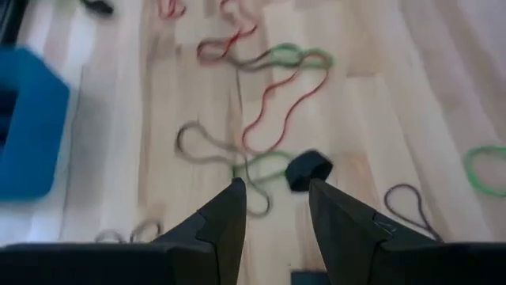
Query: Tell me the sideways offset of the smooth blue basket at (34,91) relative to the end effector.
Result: The horizontal offset in the image from the tool tip to the smooth blue basket at (34,91) is 27.4 cm to the left.
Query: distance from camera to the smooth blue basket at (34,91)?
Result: The smooth blue basket at (34,91) has a depth from the camera of 30.2 cm.
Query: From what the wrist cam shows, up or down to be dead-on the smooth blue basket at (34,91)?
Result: In the camera picture, the jaws need to travel toward the smooth blue basket at (34,91) by going up.
